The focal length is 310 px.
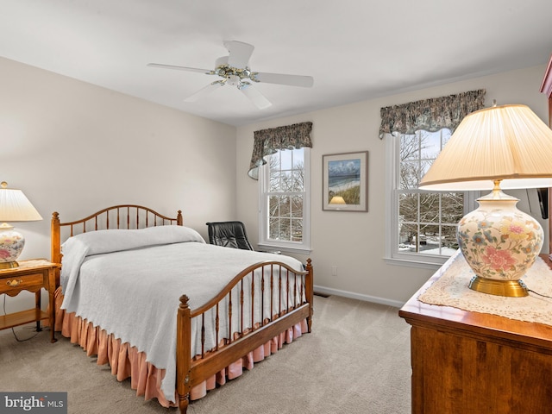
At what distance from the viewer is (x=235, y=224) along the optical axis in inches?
184

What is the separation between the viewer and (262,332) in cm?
238

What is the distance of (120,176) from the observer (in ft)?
12.3

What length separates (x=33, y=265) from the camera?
269 cm

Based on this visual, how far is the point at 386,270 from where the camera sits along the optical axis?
12.4 feet

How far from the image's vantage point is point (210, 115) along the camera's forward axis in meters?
4.59

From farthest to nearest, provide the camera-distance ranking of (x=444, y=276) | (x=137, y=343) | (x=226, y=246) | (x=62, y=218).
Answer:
(x=226, y=246) → (x=62, y=218) → (x=137, y=343) → (x=444, y=276)

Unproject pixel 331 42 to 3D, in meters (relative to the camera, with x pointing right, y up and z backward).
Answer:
(0.45, 1.33, -2.51)

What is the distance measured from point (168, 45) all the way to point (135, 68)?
0.65 meters

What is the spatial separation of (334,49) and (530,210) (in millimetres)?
2393

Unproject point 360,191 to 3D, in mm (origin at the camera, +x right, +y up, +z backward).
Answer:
(1086, 193, -3951)

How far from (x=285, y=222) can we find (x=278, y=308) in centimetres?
228

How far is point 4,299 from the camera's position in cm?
293

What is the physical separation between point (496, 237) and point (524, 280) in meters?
0.40

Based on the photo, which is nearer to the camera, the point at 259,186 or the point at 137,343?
the point at 137,343

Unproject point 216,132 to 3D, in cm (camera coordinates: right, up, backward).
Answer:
(-95, 119, -492)

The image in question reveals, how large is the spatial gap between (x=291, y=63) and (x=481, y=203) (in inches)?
90.1

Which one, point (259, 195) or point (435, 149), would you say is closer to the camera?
point (435, 149)

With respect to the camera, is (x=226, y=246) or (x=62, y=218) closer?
(x=62, y=218)

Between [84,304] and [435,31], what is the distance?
352 centimetres

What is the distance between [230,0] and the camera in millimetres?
2004

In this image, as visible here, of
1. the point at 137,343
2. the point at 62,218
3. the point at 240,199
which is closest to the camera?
the point at 137,343

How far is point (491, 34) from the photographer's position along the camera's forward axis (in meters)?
2.37
